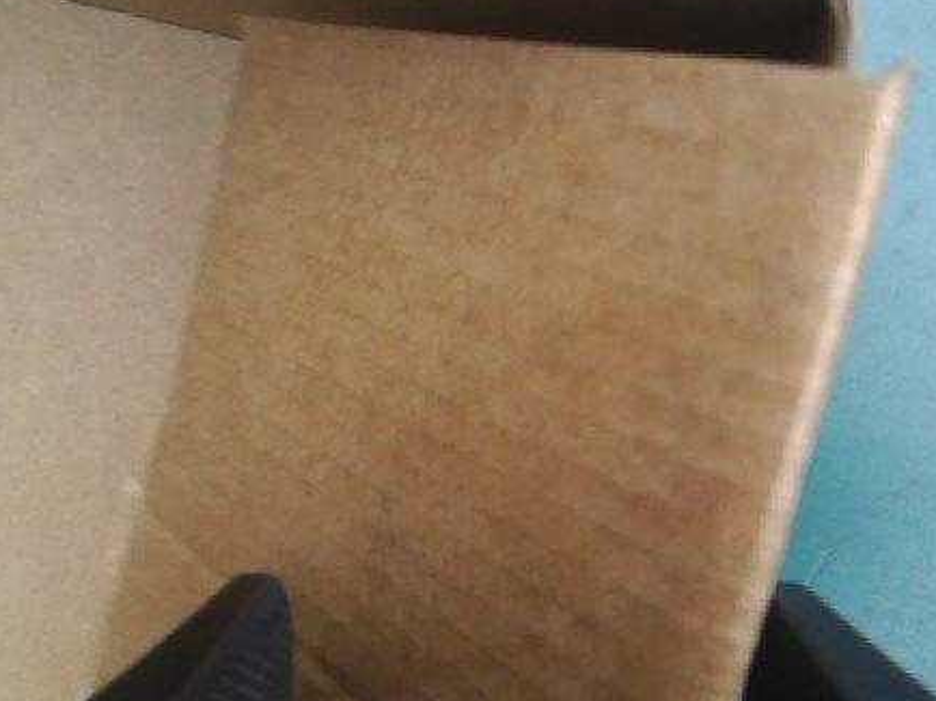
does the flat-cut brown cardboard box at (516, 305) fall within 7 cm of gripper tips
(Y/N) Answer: Y
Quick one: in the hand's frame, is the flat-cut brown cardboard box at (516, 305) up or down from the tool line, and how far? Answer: up: 4.0 cm
